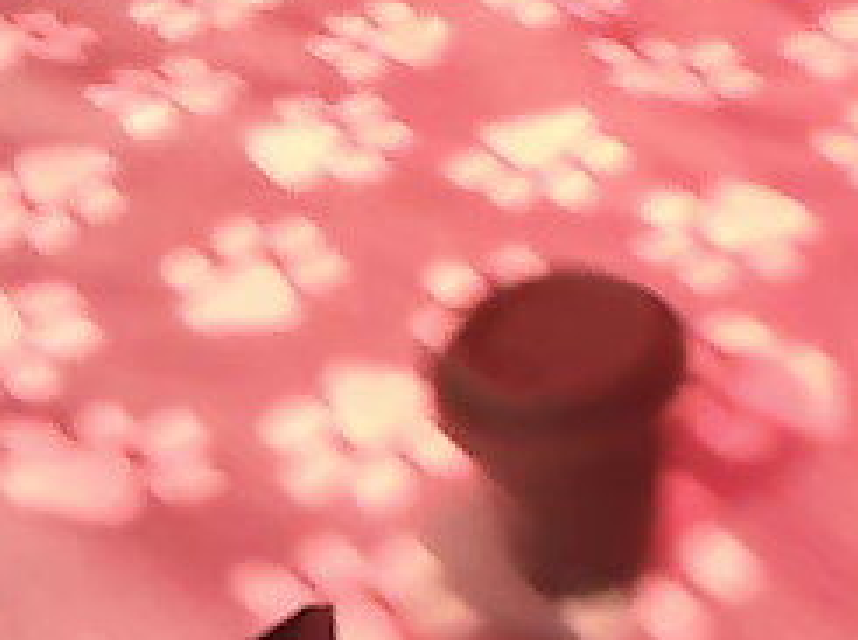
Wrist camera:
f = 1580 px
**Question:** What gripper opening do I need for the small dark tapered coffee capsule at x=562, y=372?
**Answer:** 29 mm

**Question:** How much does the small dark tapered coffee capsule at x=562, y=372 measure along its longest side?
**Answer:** 43 mm

